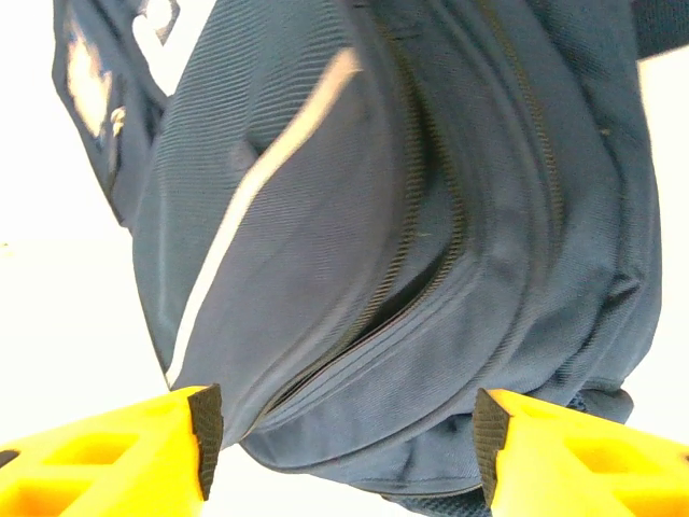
Comparing the spot at (124,455) and the zipper at (415,259), the smaller distance from the camera belongs to the spot at (124,455).
Comparing the spot at (69,465) and the spot at (484,280), the smaller distance from the camera belongs to the spot at (69,465).
Comparing the spot at (150,404) and the spot at (491,178), the smaller distance from the camera belongs to the spot at (150,404).
Comparing the spot at (180,91) and the spot at (549,456), the smaller distance from the camera belongs to the spot at (549,456).
The spot at (124,455) lies at a distance from the spot at (549,456) of about 65 mm.
